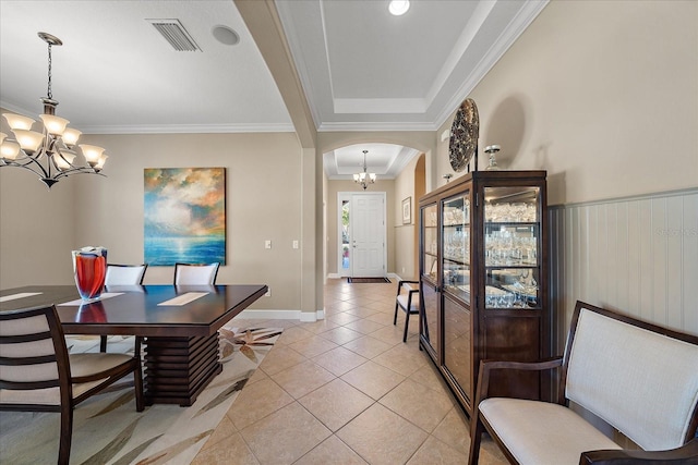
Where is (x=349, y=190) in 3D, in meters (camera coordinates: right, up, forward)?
(0.02, 1.19, 7.25)

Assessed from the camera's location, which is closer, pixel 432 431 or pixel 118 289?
pixel 432 431

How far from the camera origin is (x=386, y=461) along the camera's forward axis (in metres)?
1.48

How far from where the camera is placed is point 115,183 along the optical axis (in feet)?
12.8

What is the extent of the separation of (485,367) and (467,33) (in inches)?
98.9

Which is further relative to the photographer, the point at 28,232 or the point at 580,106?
the point at 28,232

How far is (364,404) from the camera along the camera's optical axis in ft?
6.44

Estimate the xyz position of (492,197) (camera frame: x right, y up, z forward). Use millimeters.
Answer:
(951, 231, 1725)

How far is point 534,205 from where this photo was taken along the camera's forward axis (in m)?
1.65

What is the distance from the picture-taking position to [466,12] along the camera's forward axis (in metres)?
1.99

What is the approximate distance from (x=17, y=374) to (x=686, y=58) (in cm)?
339

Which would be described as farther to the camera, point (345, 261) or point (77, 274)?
point (345, 261)

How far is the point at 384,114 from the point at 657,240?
9.61 feet

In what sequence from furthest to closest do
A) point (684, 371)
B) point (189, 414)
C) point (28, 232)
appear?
point (28, 232)
point (189, 414)
point (684, 371)

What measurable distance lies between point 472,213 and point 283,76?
1.87 metres

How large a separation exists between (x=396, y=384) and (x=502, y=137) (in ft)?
7.47

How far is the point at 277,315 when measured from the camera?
3885mm

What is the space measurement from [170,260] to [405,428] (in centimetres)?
382

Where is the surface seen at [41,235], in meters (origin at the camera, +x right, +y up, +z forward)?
(-4.14, -0.04, 3.51)

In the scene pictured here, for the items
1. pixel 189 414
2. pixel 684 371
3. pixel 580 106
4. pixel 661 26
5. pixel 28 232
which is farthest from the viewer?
pixel 28 232

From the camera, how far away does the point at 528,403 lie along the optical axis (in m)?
1.29

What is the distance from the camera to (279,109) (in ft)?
11.3

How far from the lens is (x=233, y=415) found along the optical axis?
1.85 meters
